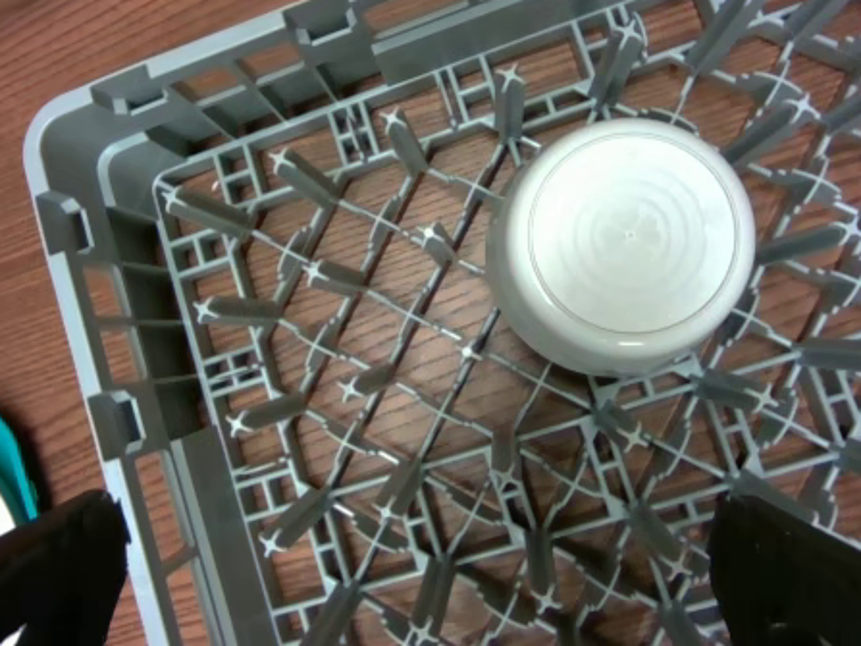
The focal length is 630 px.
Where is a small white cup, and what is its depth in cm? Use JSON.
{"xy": [621, 242], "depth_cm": 25.2}
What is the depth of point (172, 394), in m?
0.329
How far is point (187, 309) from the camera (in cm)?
35.8
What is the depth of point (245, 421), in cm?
33.7
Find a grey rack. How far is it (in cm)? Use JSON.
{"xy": [501, 519], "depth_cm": 33.4}
